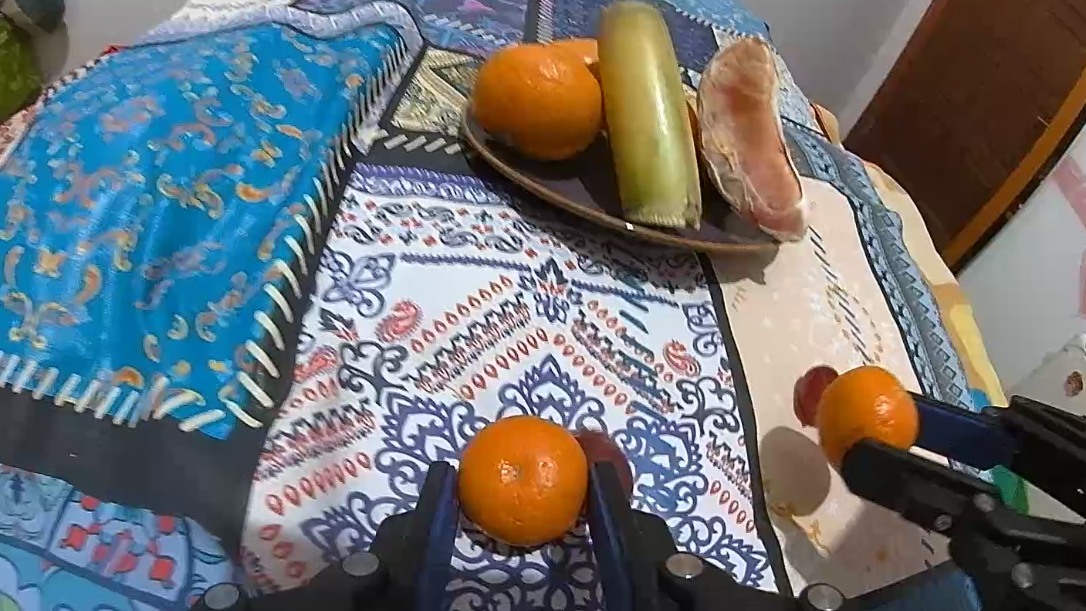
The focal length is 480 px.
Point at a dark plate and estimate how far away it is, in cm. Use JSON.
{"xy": [582, 185], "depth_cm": 21.8}
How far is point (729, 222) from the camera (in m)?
0.22
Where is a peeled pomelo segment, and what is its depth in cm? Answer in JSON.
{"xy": [745, 151], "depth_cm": 19.2}
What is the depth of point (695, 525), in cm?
14.2
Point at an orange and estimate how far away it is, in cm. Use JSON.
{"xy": [522, 468], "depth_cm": 11.2}
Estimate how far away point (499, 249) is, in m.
0.18
